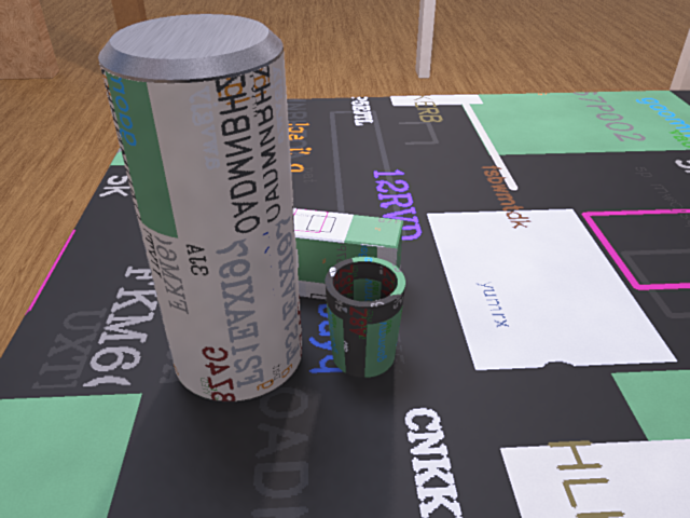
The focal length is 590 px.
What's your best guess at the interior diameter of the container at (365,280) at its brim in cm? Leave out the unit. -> 2.6
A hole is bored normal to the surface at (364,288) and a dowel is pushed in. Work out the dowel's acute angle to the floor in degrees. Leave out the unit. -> 3
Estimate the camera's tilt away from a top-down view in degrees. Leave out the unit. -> 54
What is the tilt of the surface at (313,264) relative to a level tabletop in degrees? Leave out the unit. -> 90
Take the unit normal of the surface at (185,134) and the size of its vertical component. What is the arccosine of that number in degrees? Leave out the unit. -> 90
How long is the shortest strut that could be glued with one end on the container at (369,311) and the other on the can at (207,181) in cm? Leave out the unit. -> 1.0
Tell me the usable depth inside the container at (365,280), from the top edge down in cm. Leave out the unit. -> 3.8
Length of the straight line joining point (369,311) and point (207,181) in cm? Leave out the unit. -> 8.0
